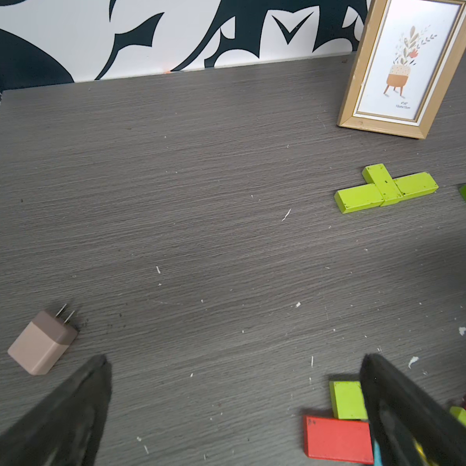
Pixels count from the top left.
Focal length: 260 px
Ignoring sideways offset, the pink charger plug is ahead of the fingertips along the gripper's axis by 0.118 m.
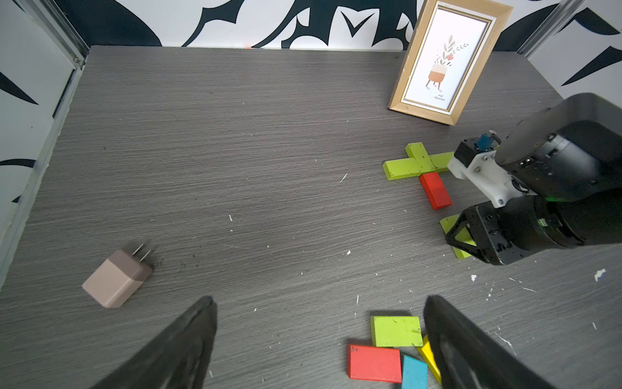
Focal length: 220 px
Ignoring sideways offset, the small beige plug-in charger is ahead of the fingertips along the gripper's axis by 0.111 m.
